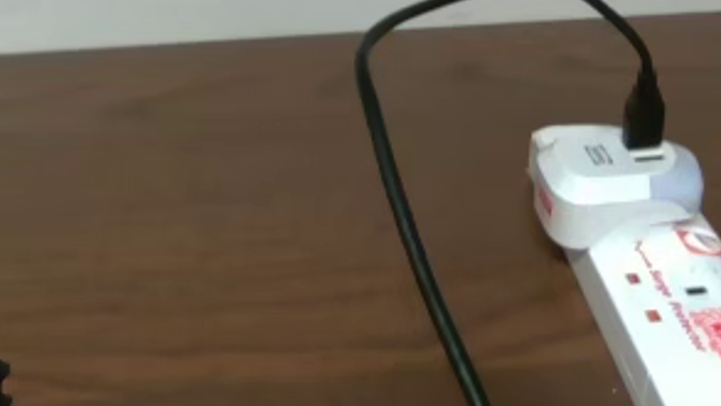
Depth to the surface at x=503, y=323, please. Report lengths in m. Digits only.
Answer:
0.345
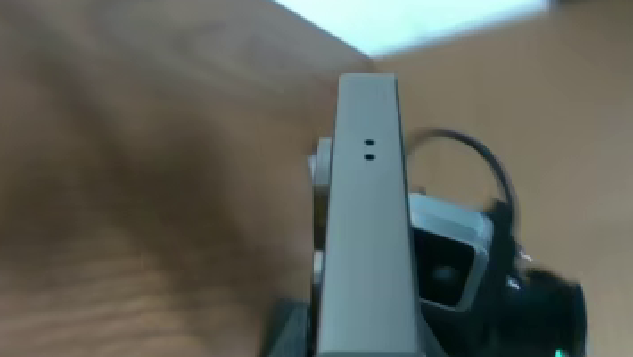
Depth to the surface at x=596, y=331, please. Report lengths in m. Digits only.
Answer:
1.022
